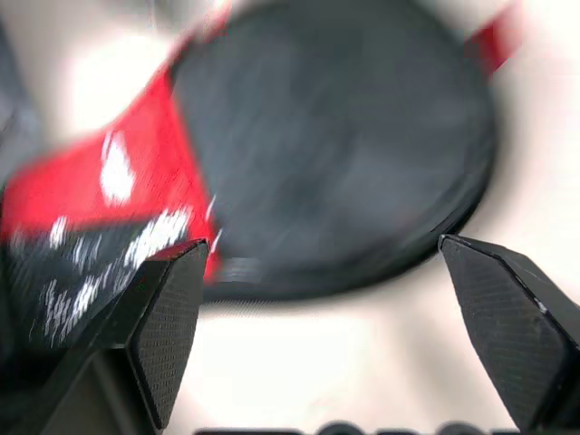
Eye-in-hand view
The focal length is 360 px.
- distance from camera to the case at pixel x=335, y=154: 0.18 m
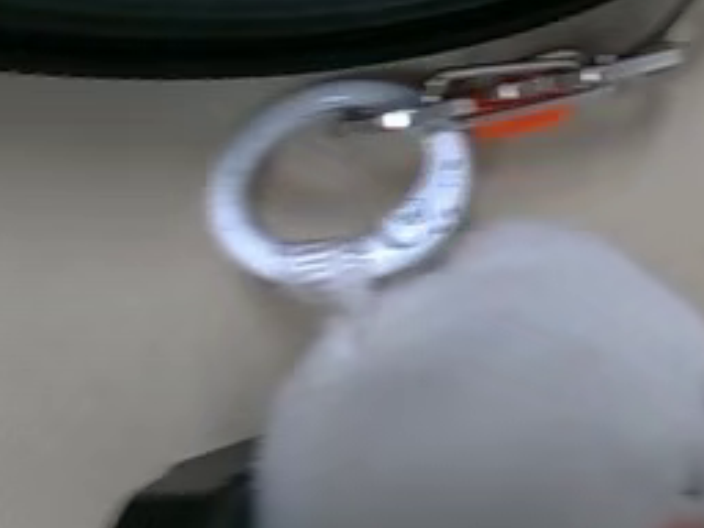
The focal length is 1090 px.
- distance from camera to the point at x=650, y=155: 0.12 m
